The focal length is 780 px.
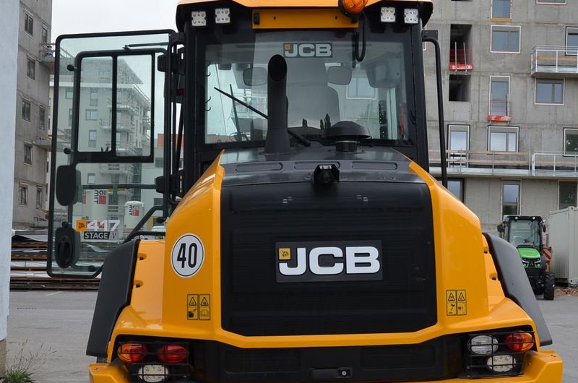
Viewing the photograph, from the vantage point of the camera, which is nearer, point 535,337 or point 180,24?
point 535,337

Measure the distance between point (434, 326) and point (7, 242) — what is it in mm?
6404

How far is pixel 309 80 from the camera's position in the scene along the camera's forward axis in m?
4.84

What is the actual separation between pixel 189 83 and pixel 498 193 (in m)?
40.2

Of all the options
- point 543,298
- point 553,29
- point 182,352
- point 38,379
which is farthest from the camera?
point 553,29

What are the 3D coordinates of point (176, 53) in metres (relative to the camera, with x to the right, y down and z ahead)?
(-0.71, -0.87, 5.00)

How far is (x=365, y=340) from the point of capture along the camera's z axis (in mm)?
3468

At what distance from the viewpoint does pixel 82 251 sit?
569 centimetres

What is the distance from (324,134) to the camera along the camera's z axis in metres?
4.73

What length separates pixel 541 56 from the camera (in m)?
43.7

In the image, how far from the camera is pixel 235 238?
3.52 metres

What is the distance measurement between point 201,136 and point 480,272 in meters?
2.11

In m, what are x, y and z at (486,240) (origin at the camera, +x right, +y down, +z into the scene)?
(1.04, 0.26, 4.11)

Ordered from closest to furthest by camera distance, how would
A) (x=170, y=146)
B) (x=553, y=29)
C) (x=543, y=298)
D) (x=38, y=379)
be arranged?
(x=170, y=146) < (x=38, y=379) < (x=543, y=298) < (x=553, y=29)

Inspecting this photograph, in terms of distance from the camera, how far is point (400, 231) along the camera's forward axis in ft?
11.7

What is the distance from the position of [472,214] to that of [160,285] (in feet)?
5.21

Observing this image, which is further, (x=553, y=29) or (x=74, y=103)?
(x=553, y=29)

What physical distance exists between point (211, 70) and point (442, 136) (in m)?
1.56

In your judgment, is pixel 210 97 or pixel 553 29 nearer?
pixel 210 97

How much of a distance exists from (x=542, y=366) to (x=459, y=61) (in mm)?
43301

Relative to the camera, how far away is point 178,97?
501cm

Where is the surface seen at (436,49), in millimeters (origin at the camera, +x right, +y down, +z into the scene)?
(912, -876, 4871)

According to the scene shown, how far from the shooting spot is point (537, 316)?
3868 mm
